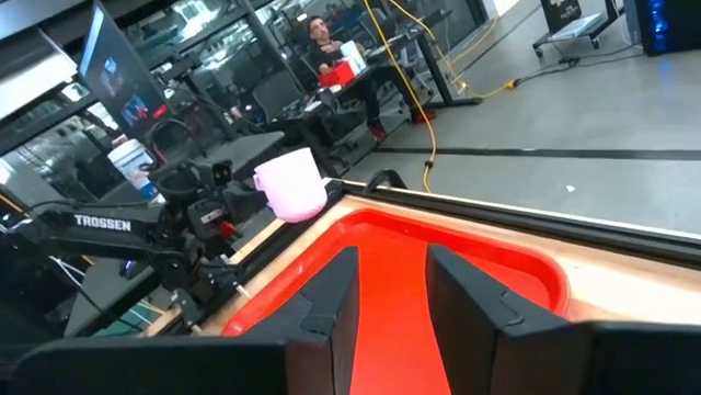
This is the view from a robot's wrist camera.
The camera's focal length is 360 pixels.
The distance between the lens and the surface at (392,336) is 0.43 meters.
The range from the camera to the surface at (663,55) is 2.48 meters.
Measured from the camera, the farther of the surface at (266,78) and the surface at (280,285) is the surface at (266,78).
The z-distance from the camera to the surface at (566,111) is 2.56 meters.
The surface at (569,56) is at a depth of 3.30 meters.
The depth at the surface at (565,137) is 2.31 meters.
The segment joining the surface at (266,78) and the surface at (663,55) has a length of 3.29 meters.
